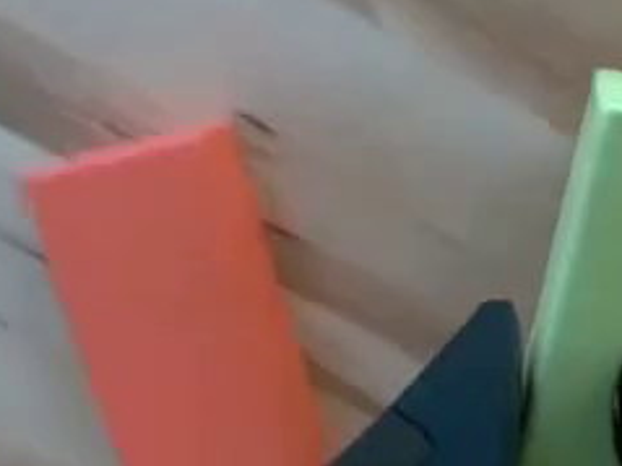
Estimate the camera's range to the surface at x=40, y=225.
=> 135 mm
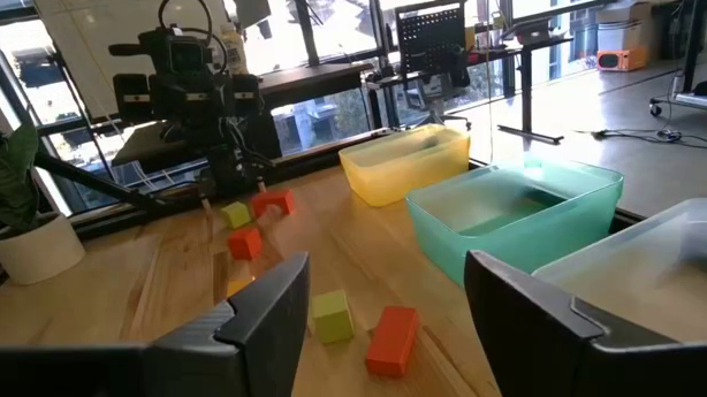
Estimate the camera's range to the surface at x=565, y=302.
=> 72 mm
